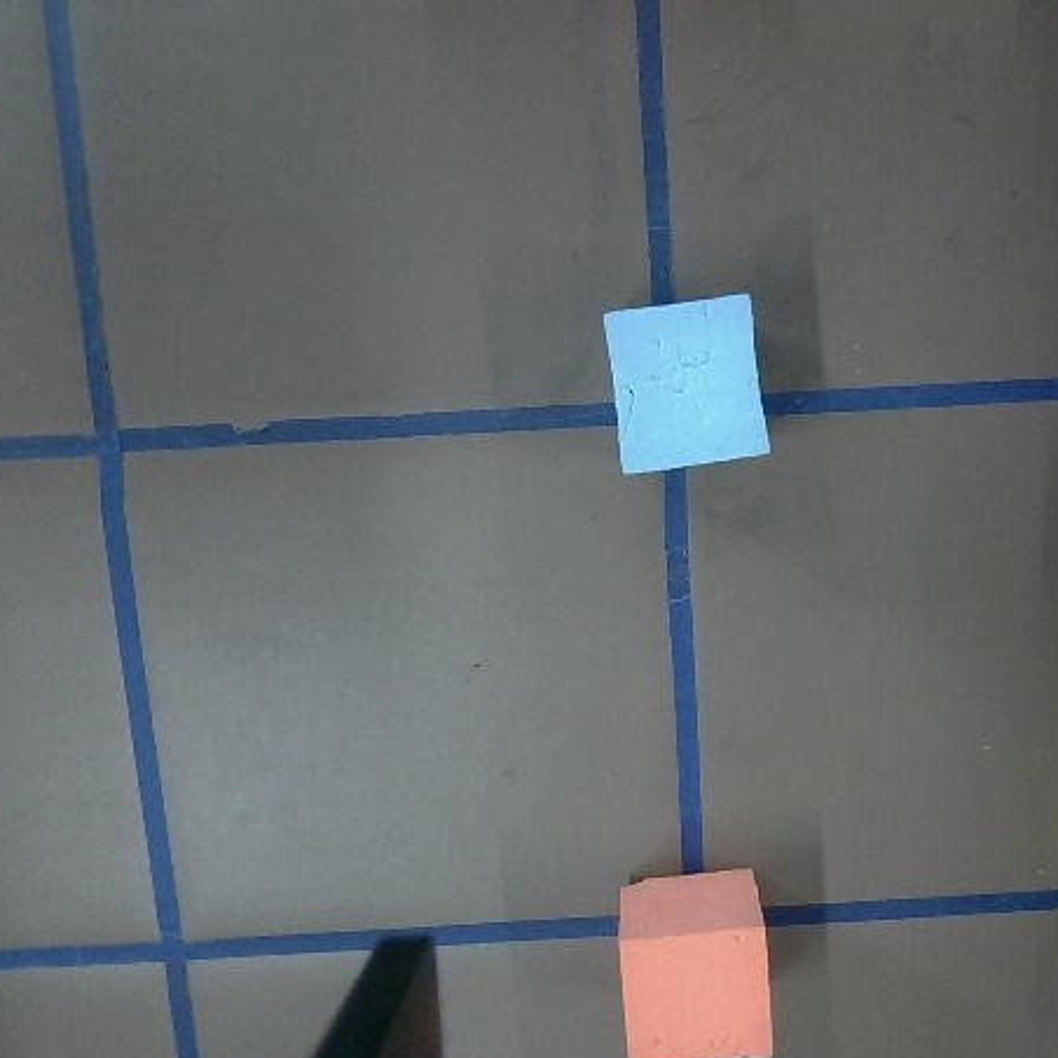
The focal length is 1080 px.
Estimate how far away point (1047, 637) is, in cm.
49.5
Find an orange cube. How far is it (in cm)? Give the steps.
Pixel: (694, 960)
Edges: (621, 975), (765, 962)
Size in the image = √((765 - 621)² + (975 - 962)²) = 145 px
Real size ≈ 6.1 cm
Depth = focal length · real size / size in the image = 1080 · 6.1 / 145 = 45.4 cm
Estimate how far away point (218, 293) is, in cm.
46.1
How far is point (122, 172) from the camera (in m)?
0.452
